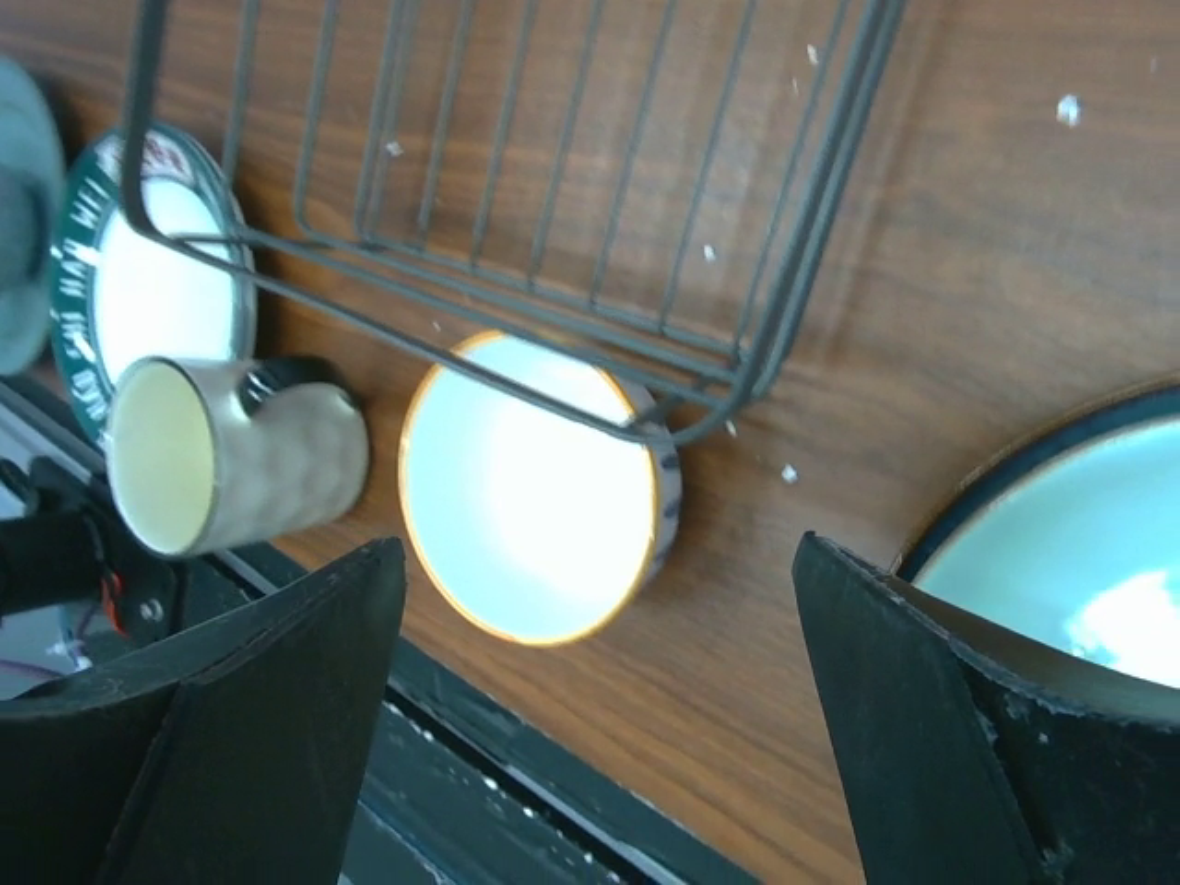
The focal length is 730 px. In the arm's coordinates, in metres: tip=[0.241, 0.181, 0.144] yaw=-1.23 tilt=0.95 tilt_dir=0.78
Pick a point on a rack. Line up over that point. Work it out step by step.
Rack: pixel (653, 183)
Spot straight below the gripper: (787, 489)
Offset right in the image ~ -0.051 m
Offset up in the image ~ 0.116 m
Image right, in the arm's axes = (cos(yaw), sin(yaw)) = (cos(-1.23), sin(-1.23)) = (0.334, -0.942)
Image up, in the arm's axes = (-sin(yaw), cos(yaw)) = (0.942, 0.334)
Move = offset right * image right + offset up * image up = -0.051 * (0.334, -0.942) + 0.116 * (0.942, 0.334) = (0.092, 0.087) m
New position = tip + move = (0.241, 0.181) + (0.092, 0.087) = (0.333, 0.268) m
Length of the move = sqrt(0.092**2 + 0.087**2) = 0.127 m
Lined up before the move (within 0.02 m)? 0.127 >= 0.02, so no
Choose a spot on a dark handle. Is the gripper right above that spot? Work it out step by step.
Dark handle: pixel (271, 377)
Spot straight below the gripper: (787, 489)
Offset right in the image ~ -0.191 m
Offset up in the image ~ 0.043 m
Image right, in the arm's axes = (cos(yaw), sin(yaw)) = (cos(-1.23), sin(-1.23)) = (0.334, -0.942)
Image up, in the arm's axes = (-sin(yaw), cos(yaw)) = (0.942, 0.334)
Move = offset right * image right + offset up * image up = -0.191 * (0.334, -0.942) + 0.043 * (0.942, 0.334) = (-0.023, 0.194) m
New position = tip + move = (0.241, 0.181) + (-0.023, 0.194) = (0.218, 0.375) m
Length of the move = sqrt((-0.023)**2 + 0.194**2) = 0.195 m
Lined up (within 0.02 m)? 0.195 >= 0.02, so no
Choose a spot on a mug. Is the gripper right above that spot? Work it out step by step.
Mug: pixel (227, 452)
Spot straight below the gripper: (787, 489)
Offset right in the image ~ -0.207 m
Offset up in the image ~ 0.013 m
Image right, in the arm's axes = (cos(yaw), sin(yaw)) = (cos(-1.23), sin(-1.23)) = (0.334, -0.942)
Image up, in the arm's axes = (-sin(yaw), cos(yaw)) = (0.942, 0.334)
Move = offset right * image right + offset up * image up = -0.207 * (0.334, -0.942) + 0.013 * (0.942, 0.334) = (-0.057, 0.199) m
New position = tip + move = (0.241, 0.181) + (-0.057, 0.199) = (0.184, 0.380) m
Length of the move = sqrt((-0.057)**2 + 0.199**2) = 0.207 m
Lined up (within 0.02 m)? 0.207 >= 0.02, so no
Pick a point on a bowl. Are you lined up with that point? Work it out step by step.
Bowl: pixel (542, 517)
Spot straight below the gripper: (787, 489)
Offset right in the image ~ -0.078 m
Offset up in the image ~ -0.011 m
Image right, in the arm's axes = (cos(yaw), sin(yaw)) = (cos(-1.23), sin(-1.23)) = (0.334, -0.942)
Image up, in the arm's axes = (-sin(yaw), cos(yaw)) = (0.942, 0.334)
Move = offset right * image right + offset up * image up = -0.078 * (0.334, -0.942) + (-0.011) * (0.942, 0.334) = (-0.036, 0.070) m
New position = tip + move = (0.241, 0.181) + (-0.036, 0.070) = (0.205, 0.251) m
Length of the move = sqrt((-0.036)**2 + 0.070**2) = 0.079 m
Lined up (within 0.02 m)? 0.079 >= 0.02, so no
